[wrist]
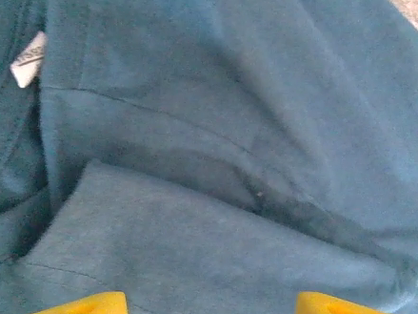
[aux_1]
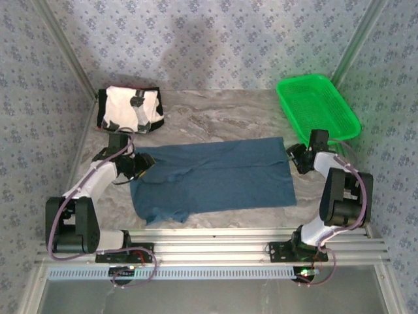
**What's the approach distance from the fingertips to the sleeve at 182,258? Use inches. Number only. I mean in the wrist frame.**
1.9

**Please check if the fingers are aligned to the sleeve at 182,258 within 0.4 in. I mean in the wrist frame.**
no

